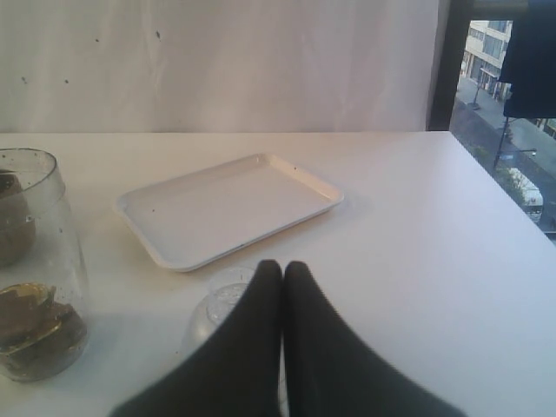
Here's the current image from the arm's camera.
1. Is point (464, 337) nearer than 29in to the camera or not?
yep
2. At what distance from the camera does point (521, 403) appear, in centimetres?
Somewhere near 28.9cm.
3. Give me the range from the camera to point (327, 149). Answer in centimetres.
Around 67.9cm.
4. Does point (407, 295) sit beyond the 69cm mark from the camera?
nope
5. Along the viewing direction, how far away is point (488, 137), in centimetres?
223.3cm.
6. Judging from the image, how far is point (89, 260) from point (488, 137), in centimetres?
It comes to 223.5cm.
